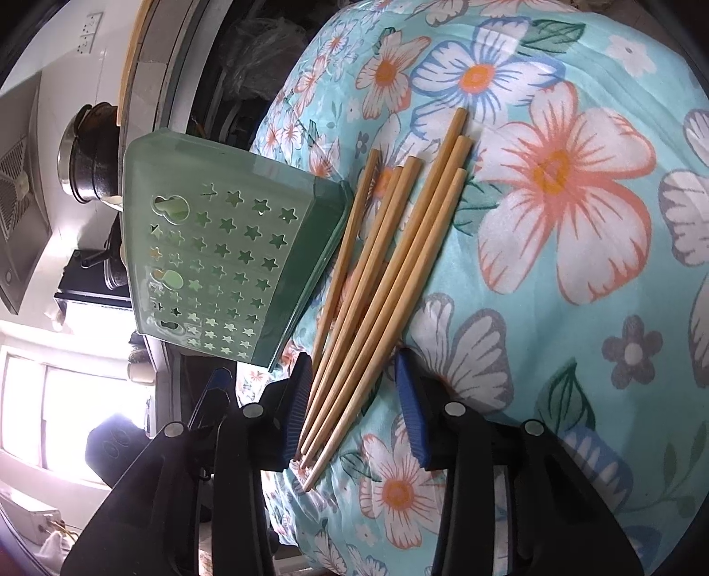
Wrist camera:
When you look at this picture and think about how far things are from the camera, which would you say is nearer, pixel (x=519, y=374) or pixel (x=284, y=100)?
Answer:
pixel (x=519, y=374)
Is the gap between the camera and pixel (x=298, y=107) smaller than 51 centimetres? (yes/no)
Answer:
yes
At what distance from the camera does pixel (x=208, y=146) appear in cm?
Answer:
approx. 13.1 centimetres
Give me the direct distance from pixel (x=409, y=111) to pixel (x=298, y=107). (in cm)
Answer:
approx. 18.6 centimetres
